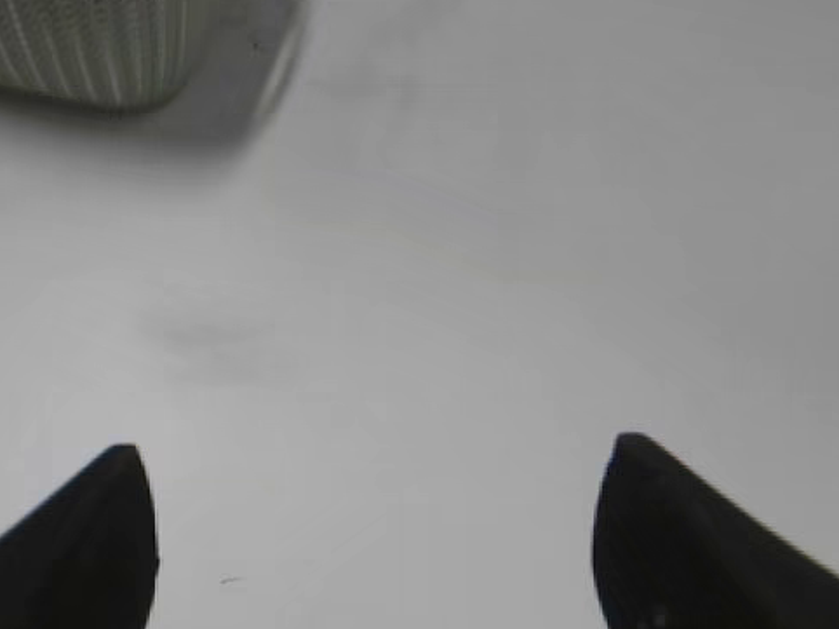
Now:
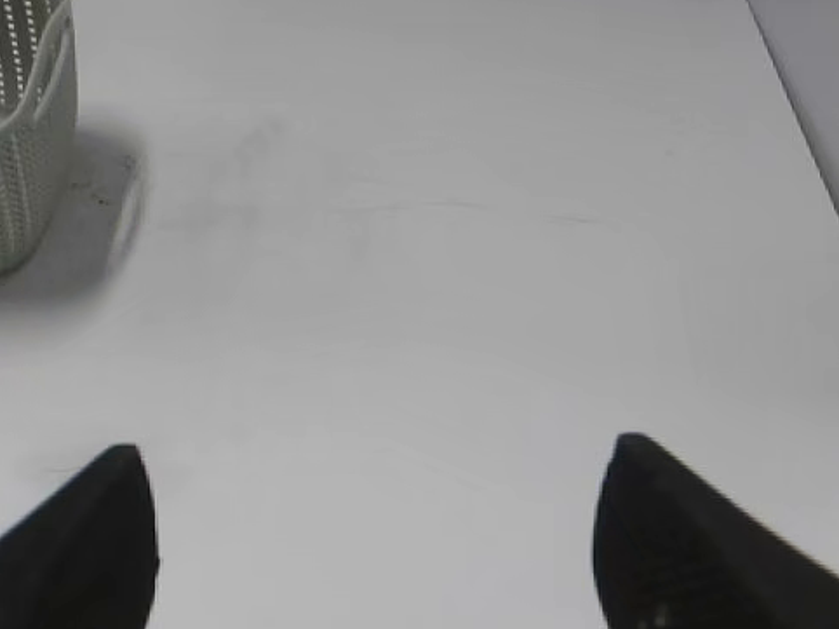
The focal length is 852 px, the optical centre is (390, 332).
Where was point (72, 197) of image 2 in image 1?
[227, 35]
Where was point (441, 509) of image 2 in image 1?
[557, 456]
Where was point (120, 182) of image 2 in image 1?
[279, 27]
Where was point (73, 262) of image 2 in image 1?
[219, 108]
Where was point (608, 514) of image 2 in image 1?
on the gripper
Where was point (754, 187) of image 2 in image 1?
out of view
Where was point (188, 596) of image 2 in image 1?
[284, 488]
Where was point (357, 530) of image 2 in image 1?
[465, 459]
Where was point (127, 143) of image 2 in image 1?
out of view
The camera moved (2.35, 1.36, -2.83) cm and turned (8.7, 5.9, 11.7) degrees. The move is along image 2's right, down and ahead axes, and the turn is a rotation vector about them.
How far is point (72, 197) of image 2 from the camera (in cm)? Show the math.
Match in image 1: (227, 35)
Lens distortion: small
Without the rotation = (227, 35) rotated by (-8.7, -5.9, -11.7) degrees = (98, 214)
Disparity in x = 98 - 72 = 26 px
Pixels from centre = 98 - 390 = -292 px
Depth = (focal length * move right - pixels from centre * move ahead) / disparity = (852 * 2.35 - (-292) * (-2.83)) / 26 = (2002.2 - 826.36) / 26 = 1175.84 / 26 = 45.2 cm
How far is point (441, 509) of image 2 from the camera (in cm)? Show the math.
Match in image 1: (557, 456)
Lens distortion: small
Without the rotation = (557, 456) rotated by (-8.7, -5.9, -11.7) degrees = (507, 559)
Disparity in x = 507 - 441 = 66 px
Pixels from centre = 507 - 390 = 117 px
Depth = (focal length * move right - pixels from centre * move ahead) / disparity = (852 * 2.35 - 117 * (-2.83)) / 66 = (2002.2 - (-331.11)) / 66 = 2333.31 / 66 = 35.4 cm
